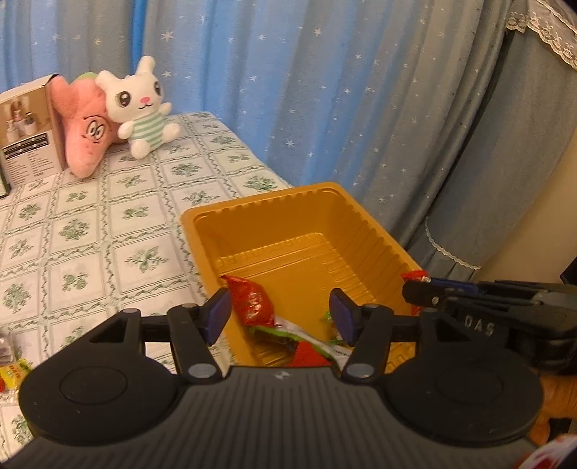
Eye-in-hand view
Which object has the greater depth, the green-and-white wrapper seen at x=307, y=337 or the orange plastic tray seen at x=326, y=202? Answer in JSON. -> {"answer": "orange plastic tray"}
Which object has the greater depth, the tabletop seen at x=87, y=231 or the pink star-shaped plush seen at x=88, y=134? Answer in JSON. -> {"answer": "pink star-shaped plush"}
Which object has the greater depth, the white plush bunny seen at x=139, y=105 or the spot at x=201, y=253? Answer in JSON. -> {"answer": "white plush bunny seen at x=139, y=105"}
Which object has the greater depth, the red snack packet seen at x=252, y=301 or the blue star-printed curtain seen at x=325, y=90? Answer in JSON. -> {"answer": "blue star-printed curtain"}
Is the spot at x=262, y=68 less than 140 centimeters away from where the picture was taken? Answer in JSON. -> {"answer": true}
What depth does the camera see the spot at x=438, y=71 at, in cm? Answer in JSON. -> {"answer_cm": 72.3}
